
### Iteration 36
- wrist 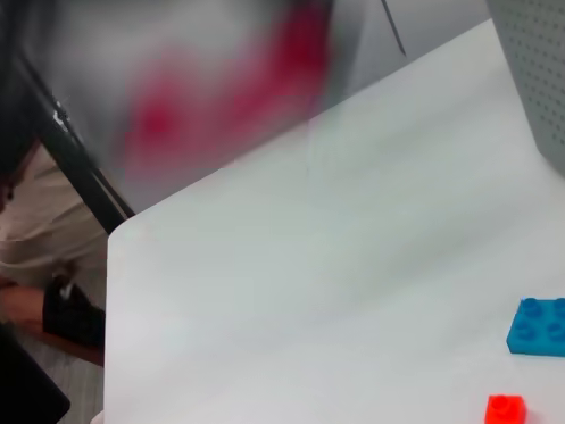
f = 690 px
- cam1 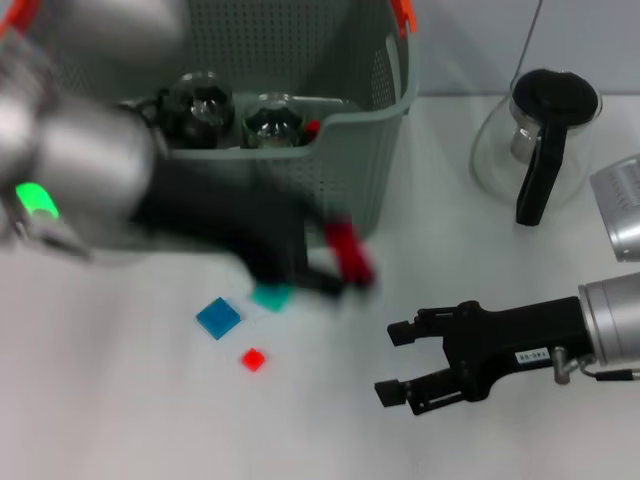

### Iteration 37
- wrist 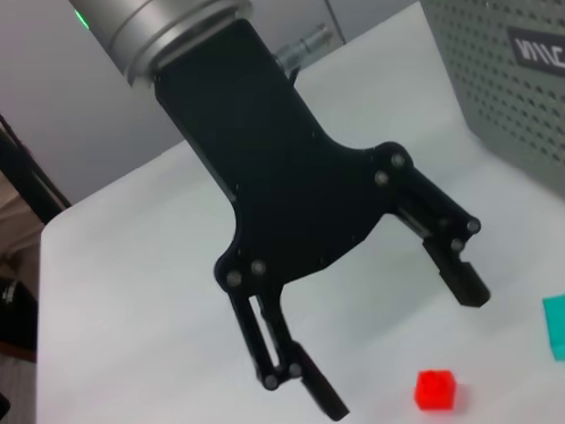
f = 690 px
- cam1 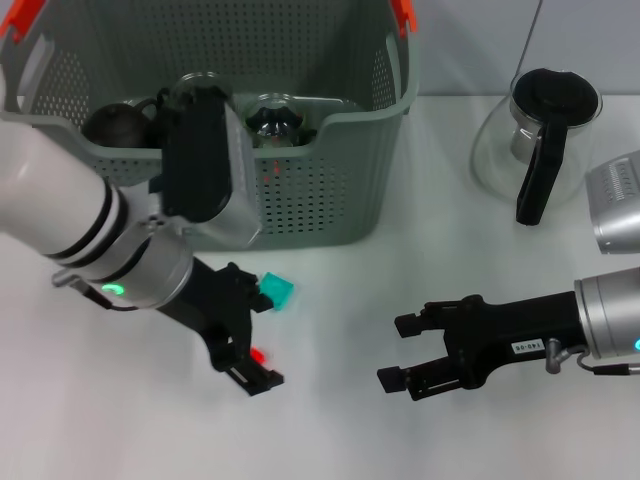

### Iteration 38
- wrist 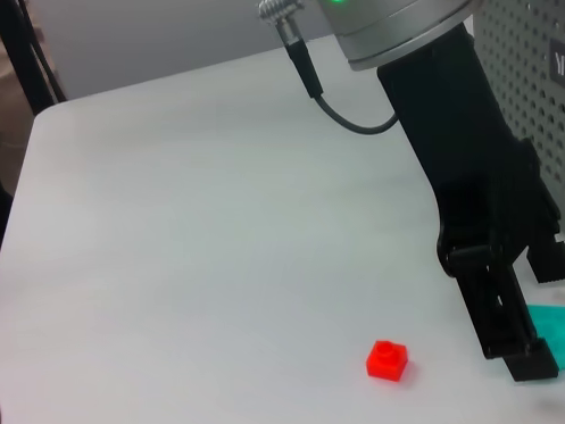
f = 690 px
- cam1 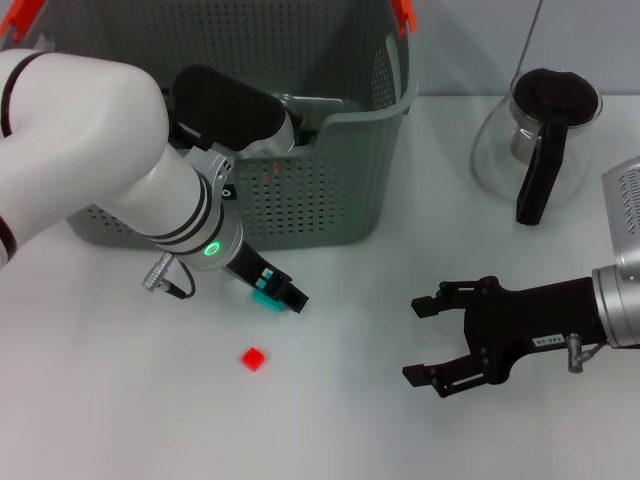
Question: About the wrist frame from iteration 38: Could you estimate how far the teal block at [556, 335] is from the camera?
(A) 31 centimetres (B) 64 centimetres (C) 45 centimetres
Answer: A

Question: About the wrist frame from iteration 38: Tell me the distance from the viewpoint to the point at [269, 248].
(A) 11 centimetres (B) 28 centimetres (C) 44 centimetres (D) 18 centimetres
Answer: C

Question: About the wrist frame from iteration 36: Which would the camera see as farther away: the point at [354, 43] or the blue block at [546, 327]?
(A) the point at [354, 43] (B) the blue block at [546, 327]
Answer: A

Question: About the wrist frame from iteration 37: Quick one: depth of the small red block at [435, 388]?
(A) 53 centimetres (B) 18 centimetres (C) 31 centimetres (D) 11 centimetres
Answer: C

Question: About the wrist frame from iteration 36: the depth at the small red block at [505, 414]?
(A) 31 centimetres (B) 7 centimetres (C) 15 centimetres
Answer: A

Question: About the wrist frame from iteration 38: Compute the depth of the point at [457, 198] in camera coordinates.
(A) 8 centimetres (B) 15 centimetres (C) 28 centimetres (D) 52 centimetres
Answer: C

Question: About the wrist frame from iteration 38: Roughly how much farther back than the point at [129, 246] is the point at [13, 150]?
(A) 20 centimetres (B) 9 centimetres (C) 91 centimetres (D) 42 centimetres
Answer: C

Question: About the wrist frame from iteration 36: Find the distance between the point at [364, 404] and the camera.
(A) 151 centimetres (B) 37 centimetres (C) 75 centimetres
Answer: B

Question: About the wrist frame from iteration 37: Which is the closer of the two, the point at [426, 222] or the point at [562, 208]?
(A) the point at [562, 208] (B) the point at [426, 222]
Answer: B

